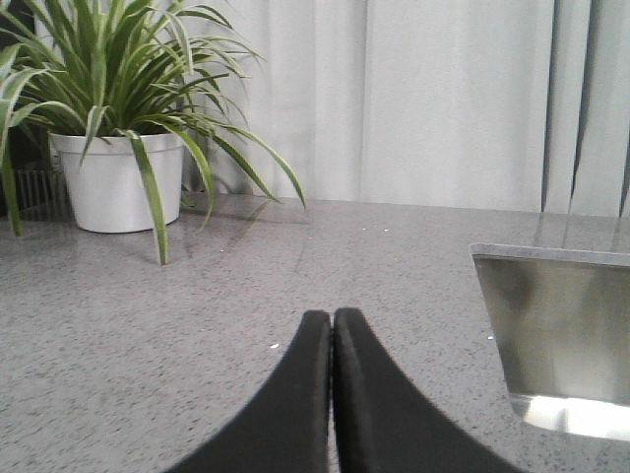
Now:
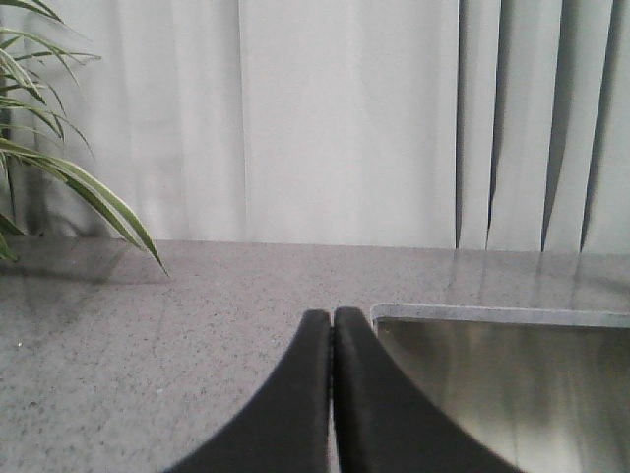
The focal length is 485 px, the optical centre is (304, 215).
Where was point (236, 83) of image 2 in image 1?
[361, 73]
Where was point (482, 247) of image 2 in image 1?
[565, 212]
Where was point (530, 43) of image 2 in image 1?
[613, 38]
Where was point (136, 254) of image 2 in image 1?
[276, 205]
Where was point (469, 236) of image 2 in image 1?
[553, 201]
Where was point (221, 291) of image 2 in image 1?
[350, 230]
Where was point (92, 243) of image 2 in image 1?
[241, 198]
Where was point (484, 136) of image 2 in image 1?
[571, 116]
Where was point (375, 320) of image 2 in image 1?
[471, 256]
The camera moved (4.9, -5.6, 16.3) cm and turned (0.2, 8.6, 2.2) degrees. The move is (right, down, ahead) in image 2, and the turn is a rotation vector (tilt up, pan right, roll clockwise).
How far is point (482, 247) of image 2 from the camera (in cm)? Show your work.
In image 1: (565, 212)
Lens distortion: small
Corrected for the turn = (565, 212) rotated by (-0.2, -8.6, -2.2) degrees = (477, 206)
Parallax in y = 206 - 247 = -41 px
Pixels from centre = 206 - 215 = -9 px
Depth = (focal length * move down - pixels from centre * move ahead) / parallax = (485 * (-5.6) - (-9) * 16.3) / (-41) = (-2716 - (-146.7)) / (-41) = -2569.3 / (-41) = 62.7 cm
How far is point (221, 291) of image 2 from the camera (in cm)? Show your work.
In image 1: (350, 230)
Lens distortion: small
Corrected for the turn = (350, 230) rotated by (-0.2, -8.6, -2.2) degrees = (278, 231)
Parallax in y = 231 - 291 = -60 px
Pixels from centre = 231 - 215 = 16 px
Depth = (focal length * move down - pixels from centre * move ahead) / parallax = (485 * (-5.6) - 16 * 16.3) / (-60) = (-2716 - 260.8) / (-60) = -2976.8 / (-60) = 49.6 cm
